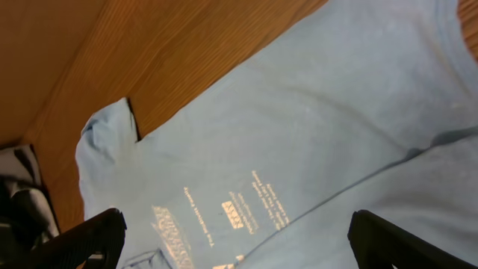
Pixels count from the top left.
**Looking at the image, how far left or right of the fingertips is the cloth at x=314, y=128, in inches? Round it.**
Looks like 3 in to the right.

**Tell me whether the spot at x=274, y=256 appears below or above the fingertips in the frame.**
The spot at x=274, y=256 appears below the fingertips in the frame.

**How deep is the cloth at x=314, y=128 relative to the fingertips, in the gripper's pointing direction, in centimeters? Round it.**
Around 19 cm forward.

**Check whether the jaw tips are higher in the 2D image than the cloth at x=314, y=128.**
No.

